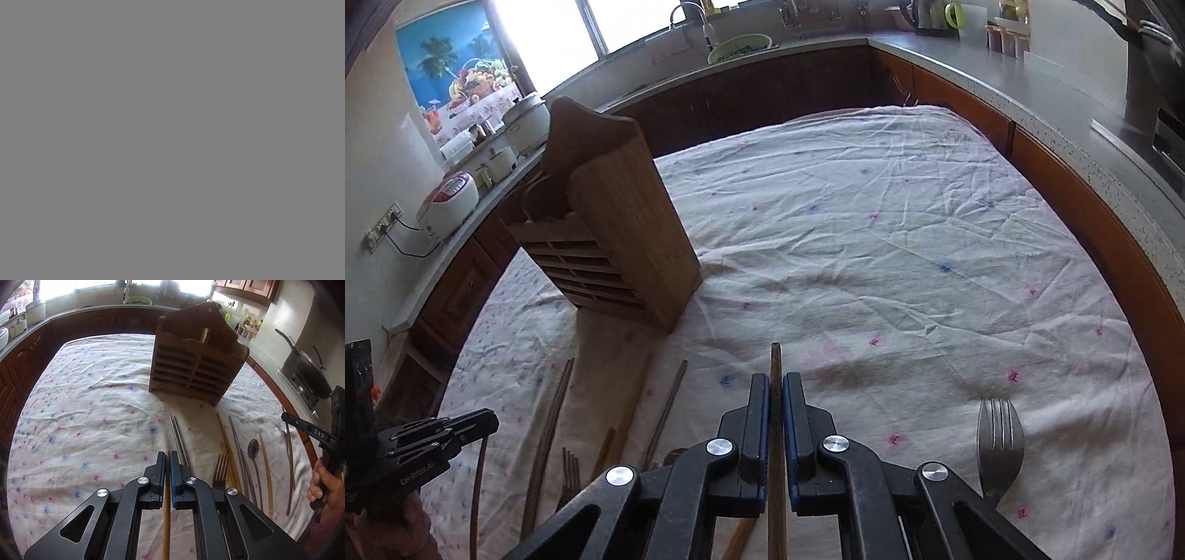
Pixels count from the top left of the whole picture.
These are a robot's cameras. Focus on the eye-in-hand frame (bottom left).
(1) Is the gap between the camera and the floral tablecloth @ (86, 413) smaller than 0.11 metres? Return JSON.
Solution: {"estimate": false}
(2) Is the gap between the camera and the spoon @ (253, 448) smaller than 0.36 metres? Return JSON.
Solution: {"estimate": true}
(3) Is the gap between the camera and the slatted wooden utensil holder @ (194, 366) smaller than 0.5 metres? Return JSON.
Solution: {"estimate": true}
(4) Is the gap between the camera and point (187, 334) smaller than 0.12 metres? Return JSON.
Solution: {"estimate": false}
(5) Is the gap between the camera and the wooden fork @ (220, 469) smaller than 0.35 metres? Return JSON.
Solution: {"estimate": true}
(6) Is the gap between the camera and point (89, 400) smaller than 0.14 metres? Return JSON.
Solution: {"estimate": false}
